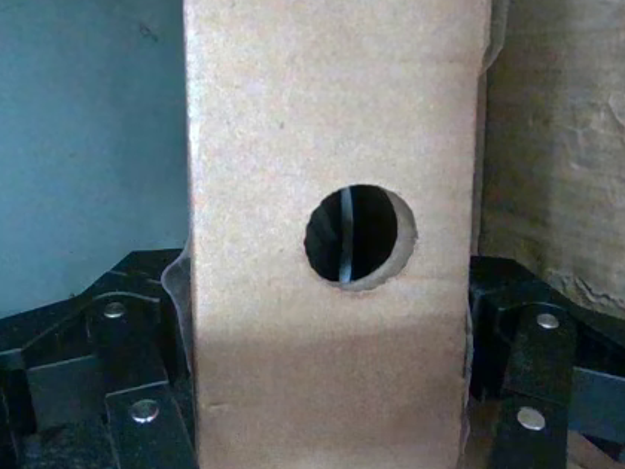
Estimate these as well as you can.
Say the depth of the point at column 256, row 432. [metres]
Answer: 0.121 meters
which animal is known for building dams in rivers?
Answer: the beaver
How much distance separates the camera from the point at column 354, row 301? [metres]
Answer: 0.120 meters
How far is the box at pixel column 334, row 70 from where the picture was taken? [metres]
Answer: 0.112 meters
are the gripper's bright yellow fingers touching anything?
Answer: the gripper's fingers are actually black, and they're on either side of the thing in the middle.
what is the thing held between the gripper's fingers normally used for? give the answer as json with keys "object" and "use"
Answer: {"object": "cardboard box", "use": "packing and protecting items for storage or shipping"}
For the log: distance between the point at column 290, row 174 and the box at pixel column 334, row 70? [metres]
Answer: 0.019 meters
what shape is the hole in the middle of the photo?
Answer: it's round, like a circle.
